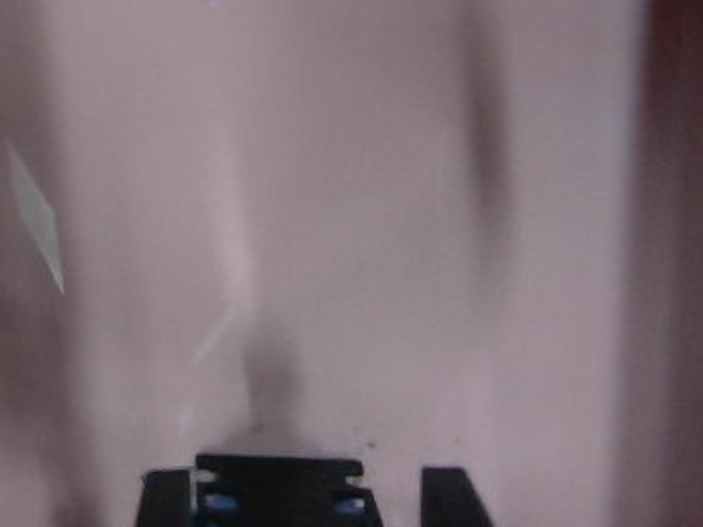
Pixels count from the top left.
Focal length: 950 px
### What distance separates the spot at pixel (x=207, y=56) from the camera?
15.3 cm

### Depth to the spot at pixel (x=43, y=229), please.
16.0 cm

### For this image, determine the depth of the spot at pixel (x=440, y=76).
16.1 cm

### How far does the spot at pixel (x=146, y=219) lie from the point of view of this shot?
16.2 cm

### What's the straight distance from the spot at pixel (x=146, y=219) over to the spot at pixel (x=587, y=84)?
7.9 cm

